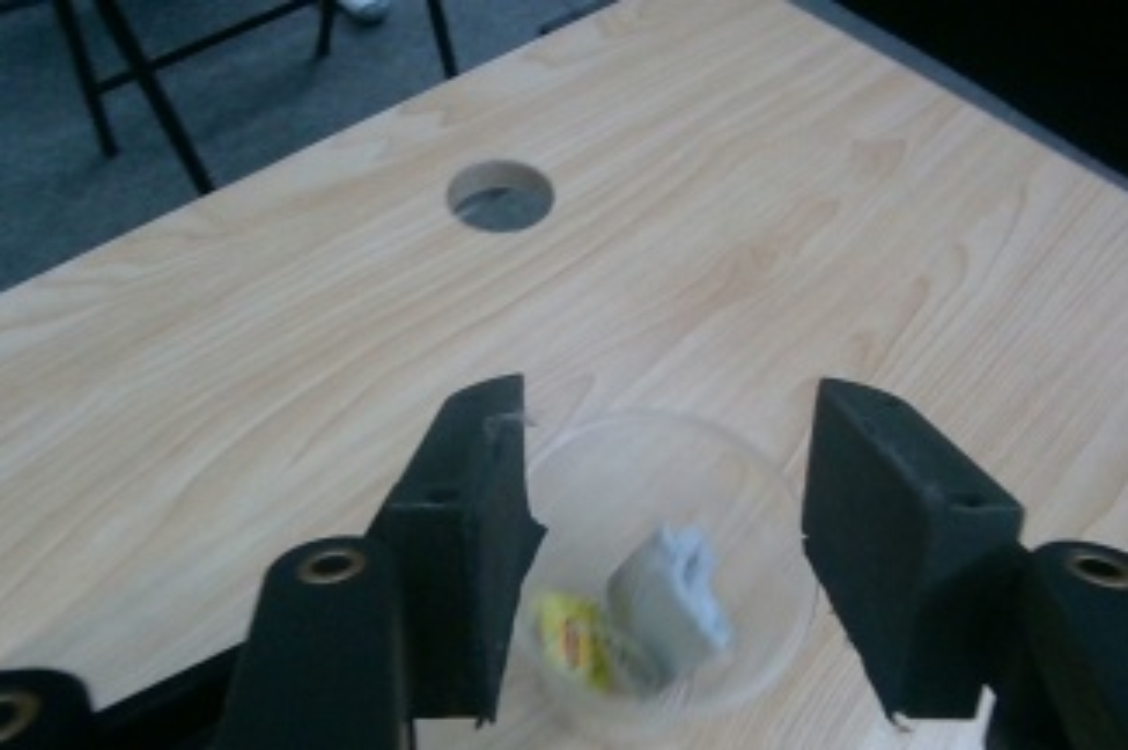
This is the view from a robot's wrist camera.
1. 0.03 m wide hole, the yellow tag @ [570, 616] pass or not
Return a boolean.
True
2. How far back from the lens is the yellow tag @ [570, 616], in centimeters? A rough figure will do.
Approximately 23 cm.
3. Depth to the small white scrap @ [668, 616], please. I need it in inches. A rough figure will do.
8 in, roughly.
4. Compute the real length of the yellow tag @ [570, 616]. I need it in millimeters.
I'd guess 25 mm.
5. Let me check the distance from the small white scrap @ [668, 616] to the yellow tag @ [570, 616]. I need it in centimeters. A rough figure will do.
Roughly 4 cm in a straight line.
